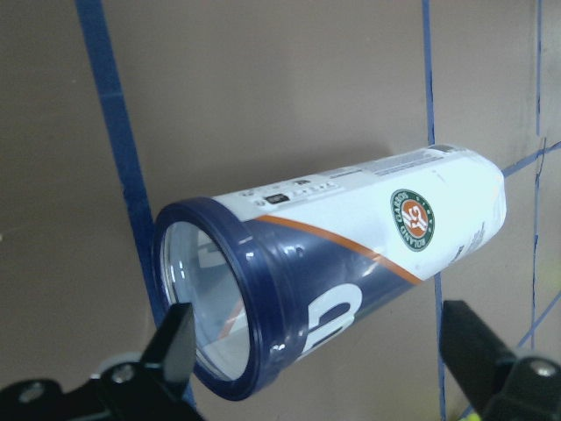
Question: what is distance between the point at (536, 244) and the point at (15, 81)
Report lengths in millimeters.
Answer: ~572mm

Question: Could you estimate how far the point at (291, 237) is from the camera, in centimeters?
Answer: ~14.5cm

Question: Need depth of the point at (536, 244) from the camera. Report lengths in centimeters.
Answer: ~52.6cm

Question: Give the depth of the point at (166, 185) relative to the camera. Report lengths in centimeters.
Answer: ~18.5cm

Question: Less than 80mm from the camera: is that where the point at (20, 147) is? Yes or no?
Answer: No

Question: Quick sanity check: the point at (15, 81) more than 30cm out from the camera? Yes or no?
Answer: No

